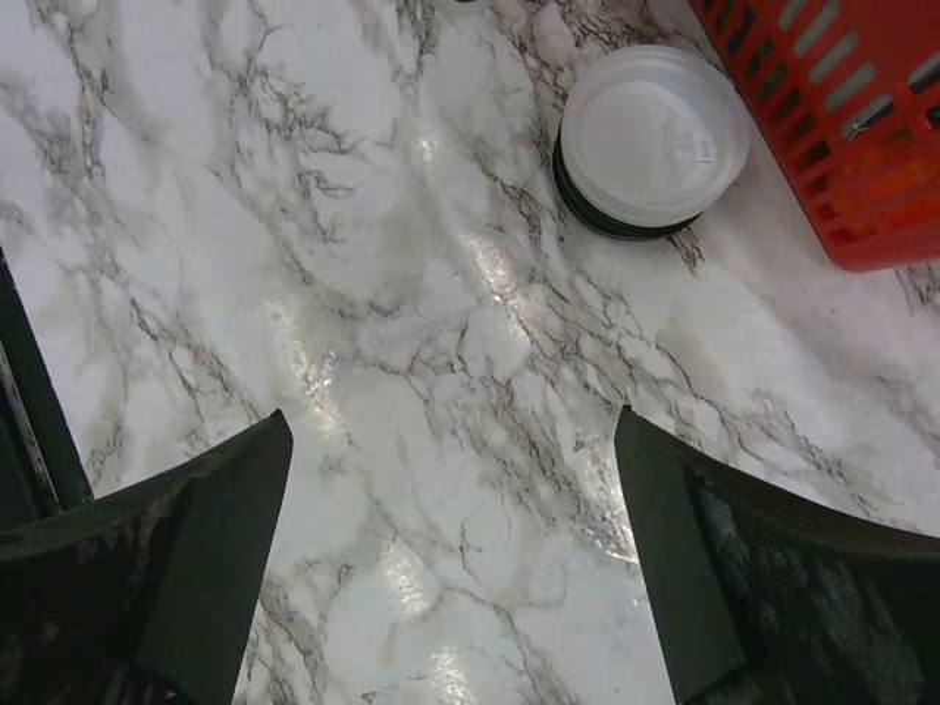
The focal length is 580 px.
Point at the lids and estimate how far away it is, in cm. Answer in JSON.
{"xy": [651, 138], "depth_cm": 29.7}
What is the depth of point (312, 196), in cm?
34.8
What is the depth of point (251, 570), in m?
0.124
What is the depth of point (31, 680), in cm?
6.5
